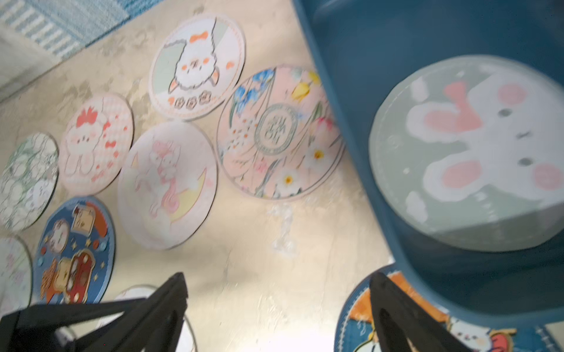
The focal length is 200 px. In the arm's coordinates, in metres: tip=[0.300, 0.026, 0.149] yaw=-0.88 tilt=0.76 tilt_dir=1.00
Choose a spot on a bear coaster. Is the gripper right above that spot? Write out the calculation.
Bear coaster: pixel (359, 313)
Going straight down, the gripper lands at: (314, 254)
Error right in the picture ~ 0.044 m
Error up in the picture ~ -0.051 m
Picture right, in the arm's axes = (cos(yaw), sin(yaw)) = (cos(-0.88), sin(-0.88)) = (0.637, -0.771)
Picture up, in the arm's axes = (-sin(yaw), cos(yaw)) = (0.771, 0.637)
Move = error right * picture right + error up * picture up = 0.044 * (0.637, -0.771) + (-0.051) * (0.771, 0.637) = (-0.011, -0.066) m
Target = tip + move = (0.300, 0.026) + (-0.011, -0.066) = (0.289, -0.040) m
Length of the move = sqrt((-0.011)**2 + (-0.066)**2) = 0.067 m
Lined up (within 0.02 m)? 0.067 >= 0.02, so no
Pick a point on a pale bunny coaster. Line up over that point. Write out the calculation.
Pale bunny coaster: pixel (473, 152)
Going straight down, the gripper lands at: (314, 254)
Error right in the picture ~ 0.159 m
Error up in the picture ~ 0.095 m
Picture right, in the arm's axes = (cos(yaw), sin(yaw)) = (cos(-0.88), sin(-0.88)) = (0.637, -0.771)
Picture up, in the arm's axes = (-sin(yaw), cos(yaw)) = (0.771, 0.637)
Move = error right * picture right + error up * picture up = 0.159 * (0.637, -0.771) + 0.095 * (0.771, 0.637) = (0.175, -0.062) m
Target = tip + move = (0.300, 0.026) + (0.175, -0.062) = (0.475, -0.036) m
Length of the move = sqrt(0.175**2 + (-0.062)**2) = 0.186 m
Already lined up (within 0.02 m)? 0.186 >= 0.02, so no
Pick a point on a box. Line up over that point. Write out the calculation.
Box: pixel (382, 61)
Going straight down, the gripper lands at: (314, 254)
Error right in the picture ~ 0.089 m
Error up in the picture ~ 0.205 m
Picture right, in the arm's axes = (cos(yaw), sin(yaw)) = (cos(-0.88), sin(-0.88)) = (0.637, -0.771)
Picture up, in the arm's axes = (-sin(yaw), cos(yaw)) = (0.771, 0.637)
Move = error right * picture right + error up * picture up = 0.089 * (0.637, -0.771) + 0.205 * (0.771, 0.637) = (0.215, 0.062) m
Target = tip + move = (0.300, 0.026) + (0.215, 0.062) = (0.515, 0.088) m
Length of the move = sqrt(0.215**2 + 0.062**2) = 0.224 m
Already lined up (within 0.02 m)? 0.224 >= 0.02, so no
